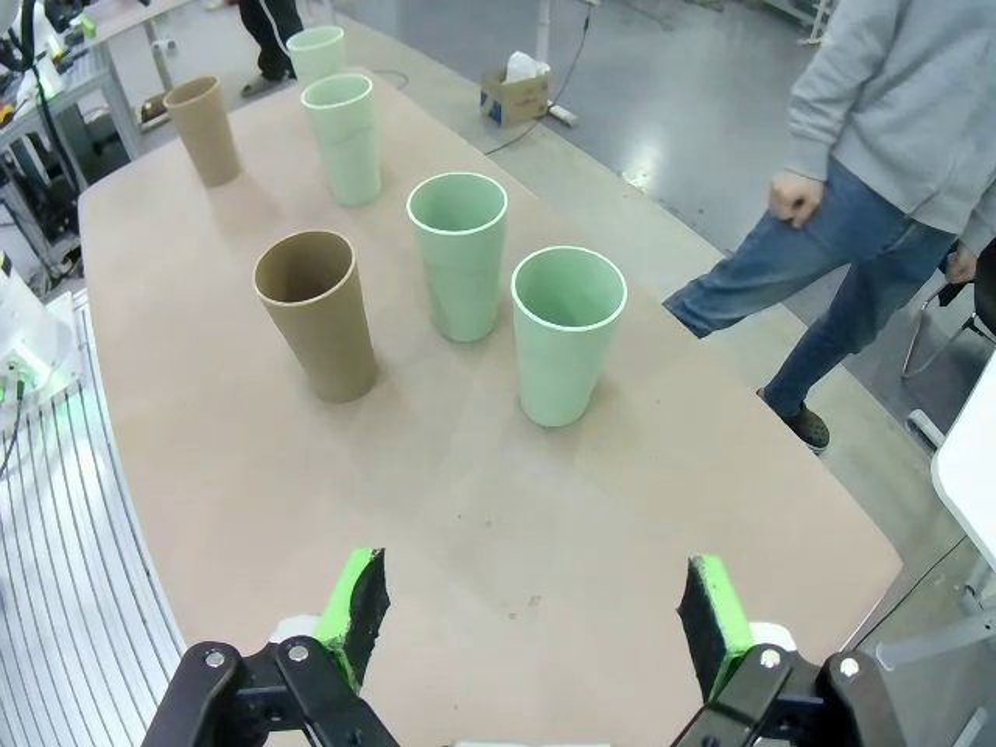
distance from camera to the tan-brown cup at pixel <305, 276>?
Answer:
around 484mm
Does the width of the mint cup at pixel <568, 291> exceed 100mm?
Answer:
no
